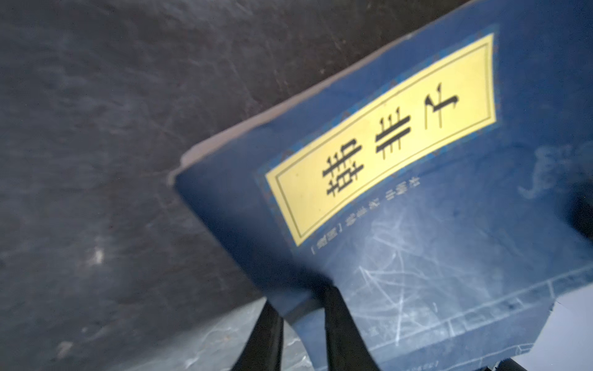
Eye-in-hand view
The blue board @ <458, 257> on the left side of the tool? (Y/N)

N

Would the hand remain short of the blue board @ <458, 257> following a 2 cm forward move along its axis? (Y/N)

N

